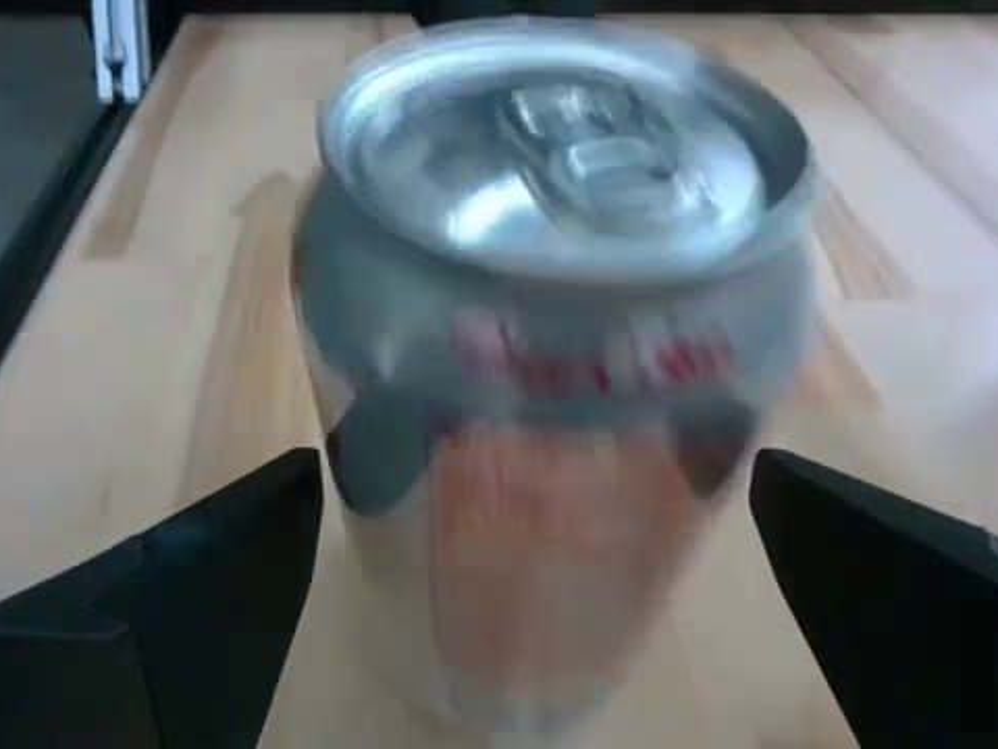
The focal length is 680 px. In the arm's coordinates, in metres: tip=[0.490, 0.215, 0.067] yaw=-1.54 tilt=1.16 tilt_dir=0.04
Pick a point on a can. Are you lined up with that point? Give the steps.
Can: at (545, 313)
Where the gripper would land if lowered straight down: (554, 483)
Offset right in the picture ≈ -0.004 m
Offset up in the picture ≈ -0.012 m (measured parallel to the ground, though from here the point appears above the landing spot)
Picture right, in the arm's axes = (cos(yaw), sin(yaw)) = (cos(-1.54), sin(-1.54)) = (0.031, -1.000)
Picture up, in the arm's axes = (-sin(yaw), cos(yaw)) = (1.000, 0.031)
Move = offset right · picture right + offset up · picture up = -0.004 · (0.031, -1.000) + (-0.012) · (1.000, 0.031) = (-0.012, 0.004) m
Target = tip + move = (0.490, 0.215) + (-0.012, 0.004) = (0.478, 0.219) m
Length of the move = √((-0.012)² + 0.004²) = 0.013 m
Lined up (within 0.02 m)? 0.013 < 0.02, so yes
